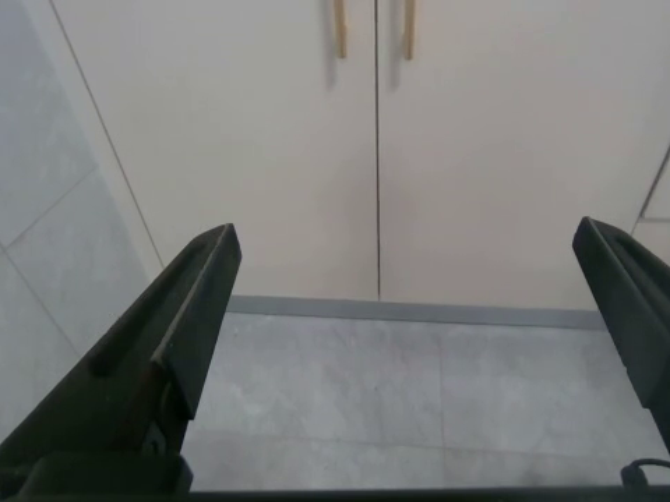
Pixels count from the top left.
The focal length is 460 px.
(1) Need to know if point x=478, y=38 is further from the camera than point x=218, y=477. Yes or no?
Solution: No
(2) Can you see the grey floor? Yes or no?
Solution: Yes
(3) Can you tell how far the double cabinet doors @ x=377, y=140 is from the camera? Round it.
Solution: About 67 cm
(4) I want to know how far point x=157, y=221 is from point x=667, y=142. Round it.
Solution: About 82 cm
